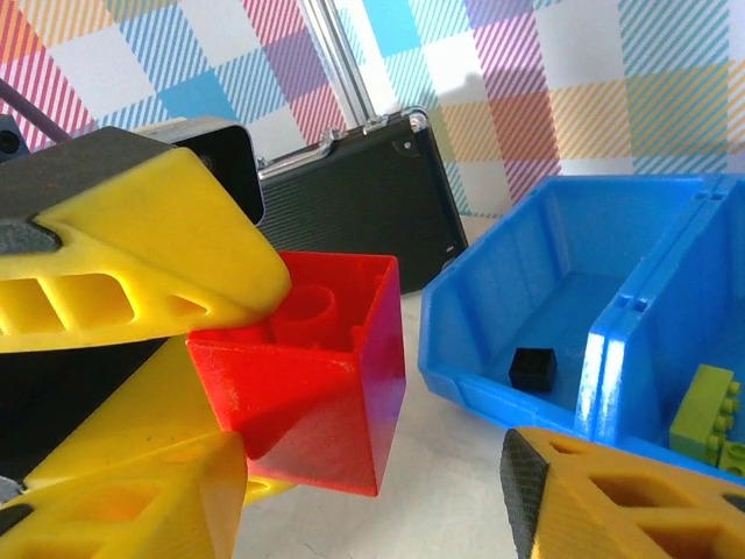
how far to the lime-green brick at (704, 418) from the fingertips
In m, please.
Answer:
Around 0.287 meters
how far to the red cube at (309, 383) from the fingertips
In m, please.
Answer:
Around 0.025 meters
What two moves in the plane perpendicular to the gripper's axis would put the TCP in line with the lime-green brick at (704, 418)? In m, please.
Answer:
0.209 meters right, 0.129 meters down
